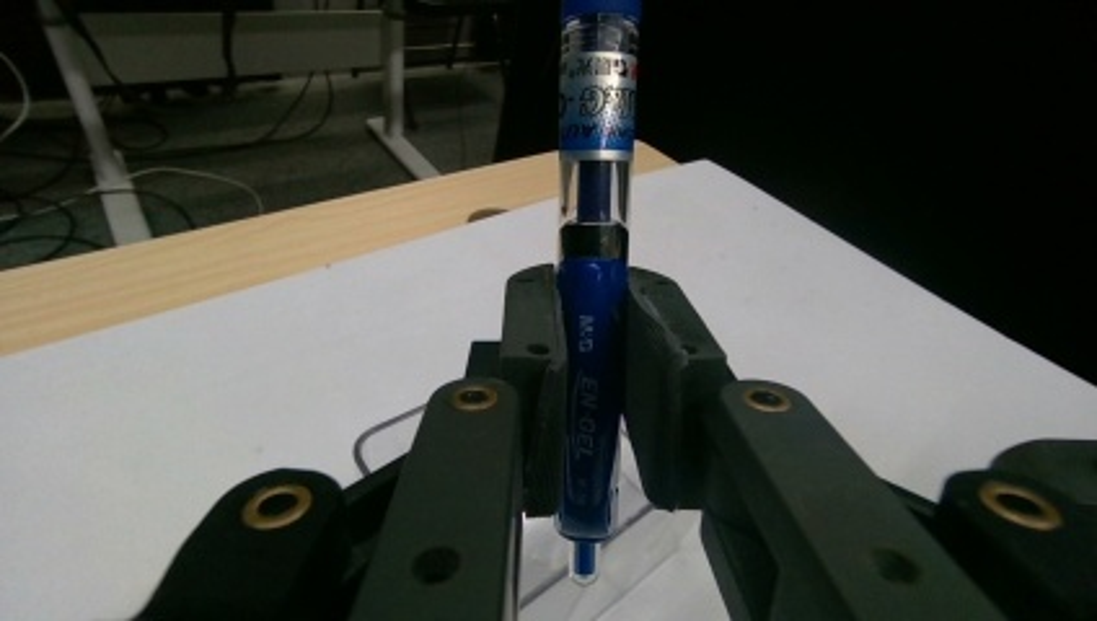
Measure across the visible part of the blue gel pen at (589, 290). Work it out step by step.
Real size: about 1.2 cm
Endpoints: (560, 290), (625, 292)
Size in the image = sqrt((625 - 560)^2 + (292 - 290)^2) = 65 px
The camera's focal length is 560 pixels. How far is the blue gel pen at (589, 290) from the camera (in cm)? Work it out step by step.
Depth = focal length * real size / size in the image = 560 * 1.2 / 65 = 10.3 cm
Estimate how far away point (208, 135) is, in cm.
160.3
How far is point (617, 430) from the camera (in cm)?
11.1
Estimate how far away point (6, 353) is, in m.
0.29
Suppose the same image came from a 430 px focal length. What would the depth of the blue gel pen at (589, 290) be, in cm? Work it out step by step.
Depth = focal length * real size / size in the image = 430 * 1.2 / 65 = 7.9 cm
